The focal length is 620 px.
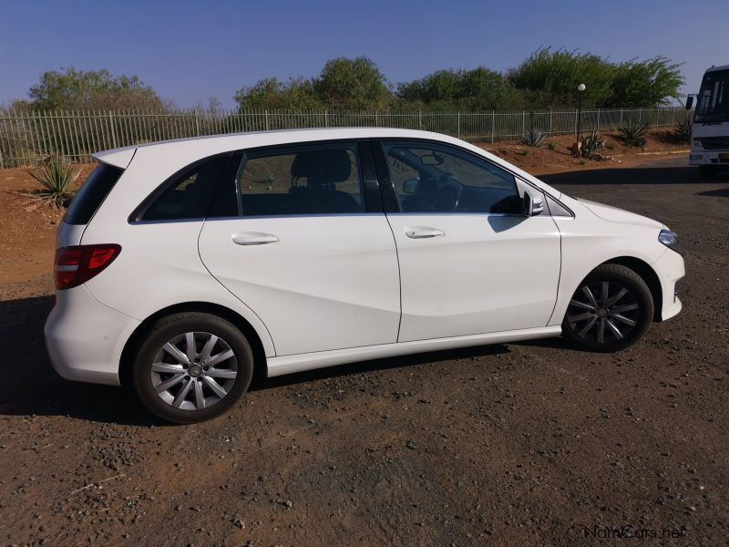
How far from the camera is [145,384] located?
3645mm

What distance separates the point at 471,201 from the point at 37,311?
4.44m

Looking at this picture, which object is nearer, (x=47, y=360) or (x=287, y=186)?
(x=287, y=186)

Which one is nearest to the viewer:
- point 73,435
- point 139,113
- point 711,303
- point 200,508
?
point 200,508

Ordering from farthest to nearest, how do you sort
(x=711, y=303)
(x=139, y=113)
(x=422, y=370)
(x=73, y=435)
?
1. (x=139, y=113)
2. (x=711, y=303)
3. (x=422, y=370)
4. (x=73, y=435)

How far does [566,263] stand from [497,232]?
1.95 feet

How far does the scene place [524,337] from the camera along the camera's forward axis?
177 inches

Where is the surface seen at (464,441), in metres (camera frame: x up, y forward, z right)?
(-0.95, 3.51, 0.56)

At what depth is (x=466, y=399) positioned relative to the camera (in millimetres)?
4031

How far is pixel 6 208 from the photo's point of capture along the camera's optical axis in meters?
12.0

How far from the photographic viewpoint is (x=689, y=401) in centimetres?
392

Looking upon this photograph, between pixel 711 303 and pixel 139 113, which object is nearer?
pixel 711 303

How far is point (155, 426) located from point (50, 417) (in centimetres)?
74

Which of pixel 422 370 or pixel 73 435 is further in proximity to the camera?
pixel 422 370

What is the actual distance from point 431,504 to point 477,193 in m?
2.28

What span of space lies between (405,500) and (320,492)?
1.40 feet

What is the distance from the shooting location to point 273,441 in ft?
11.7

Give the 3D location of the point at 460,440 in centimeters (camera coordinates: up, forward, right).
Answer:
(-94, 352, 54)

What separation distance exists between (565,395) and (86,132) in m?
19.5

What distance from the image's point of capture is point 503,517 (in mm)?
2830

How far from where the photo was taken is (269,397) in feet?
13.7

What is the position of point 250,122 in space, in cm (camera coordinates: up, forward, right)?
(559, 2311, -424)

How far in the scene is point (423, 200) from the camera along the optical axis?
4.24 m
